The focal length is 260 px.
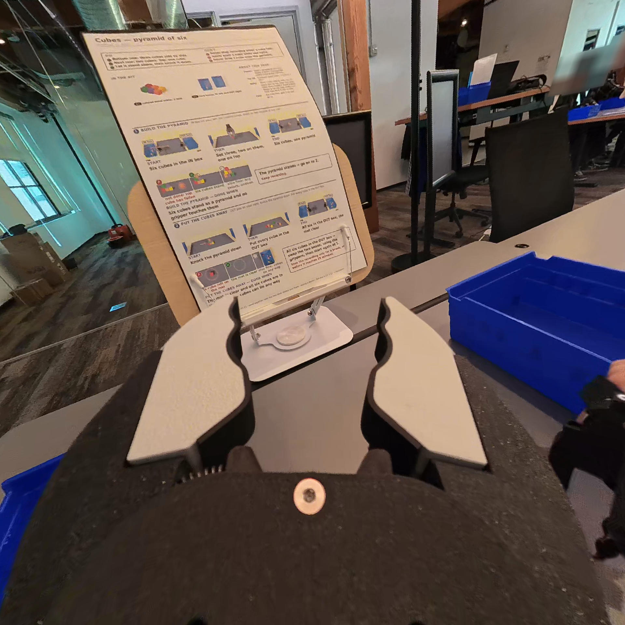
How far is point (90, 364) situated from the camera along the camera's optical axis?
6.460 ft

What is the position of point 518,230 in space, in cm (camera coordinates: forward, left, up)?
(108.6, -85.2, 33.9)

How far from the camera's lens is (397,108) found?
461.9 cm

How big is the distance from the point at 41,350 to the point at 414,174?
3.388 m

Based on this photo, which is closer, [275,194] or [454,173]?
[275,194]

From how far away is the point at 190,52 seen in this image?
0.387 meters

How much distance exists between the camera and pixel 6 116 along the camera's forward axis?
4730 mm

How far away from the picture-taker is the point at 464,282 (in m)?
0.436

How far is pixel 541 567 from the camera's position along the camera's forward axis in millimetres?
45

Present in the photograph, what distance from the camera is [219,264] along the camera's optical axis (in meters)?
0.382

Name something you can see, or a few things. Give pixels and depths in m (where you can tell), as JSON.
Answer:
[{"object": "blue box", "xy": [527, 324]}, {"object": "table", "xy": [558, 230], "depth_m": 0.836}]

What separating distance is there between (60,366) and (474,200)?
15.823 ft

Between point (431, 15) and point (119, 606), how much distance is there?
652.7 centimetres

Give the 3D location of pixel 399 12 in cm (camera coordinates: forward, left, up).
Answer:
(402.7, -133.7, 460.6)

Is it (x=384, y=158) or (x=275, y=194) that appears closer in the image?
(x=275, y=194)

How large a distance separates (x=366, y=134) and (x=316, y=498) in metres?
1.091

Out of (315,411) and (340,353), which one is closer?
(315,411)

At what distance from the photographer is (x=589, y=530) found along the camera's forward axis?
0.194 m
